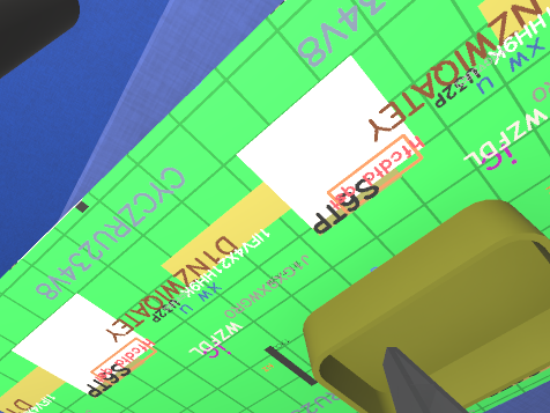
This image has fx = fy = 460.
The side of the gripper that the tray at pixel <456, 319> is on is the right.
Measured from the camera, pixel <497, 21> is 20 cm away.
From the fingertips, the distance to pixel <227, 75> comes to 13 cm.
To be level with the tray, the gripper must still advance 13 cm.
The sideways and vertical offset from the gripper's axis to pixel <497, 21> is 13 cm to the right and 7 cm up.
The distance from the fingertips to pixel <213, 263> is 14 cm.
